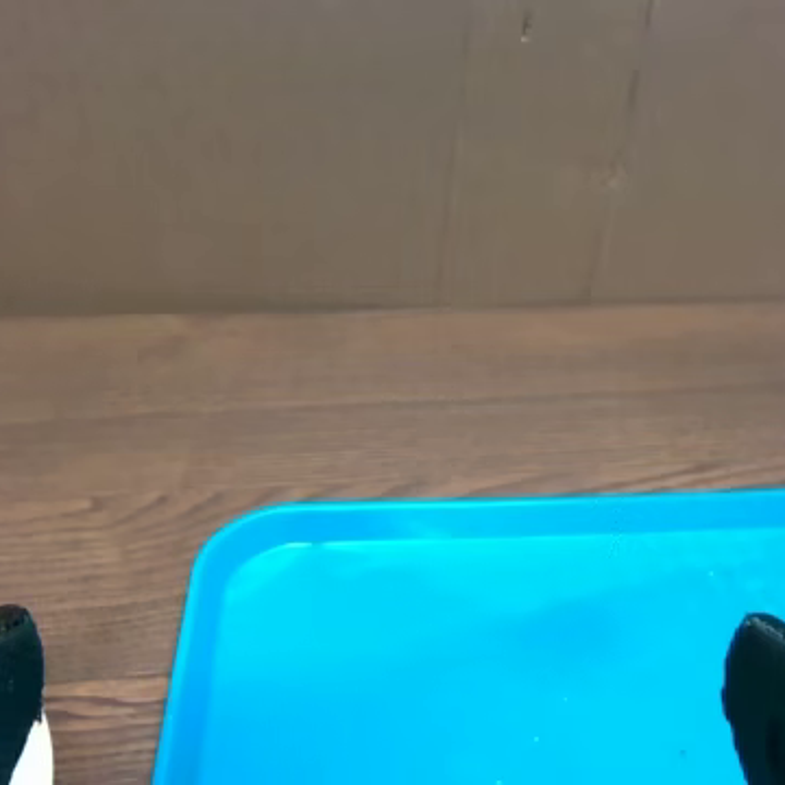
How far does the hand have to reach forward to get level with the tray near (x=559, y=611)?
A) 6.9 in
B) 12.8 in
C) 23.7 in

A

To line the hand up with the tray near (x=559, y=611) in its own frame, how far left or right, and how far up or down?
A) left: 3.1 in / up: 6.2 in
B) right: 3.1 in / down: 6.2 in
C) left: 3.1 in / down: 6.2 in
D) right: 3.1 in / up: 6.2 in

B

